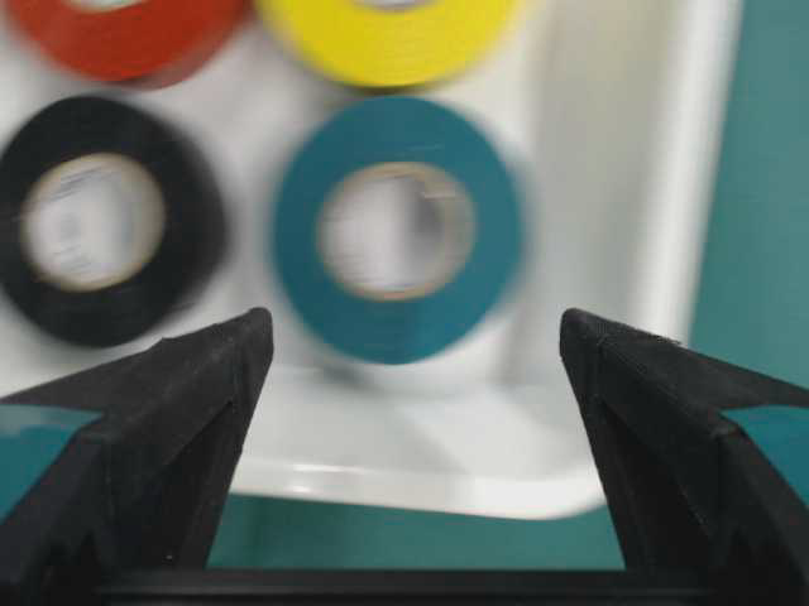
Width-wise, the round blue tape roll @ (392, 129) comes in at 0.068 m.
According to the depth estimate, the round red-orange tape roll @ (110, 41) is 0.224 m from the camera.
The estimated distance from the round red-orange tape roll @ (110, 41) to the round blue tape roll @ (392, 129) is 0.084 m.
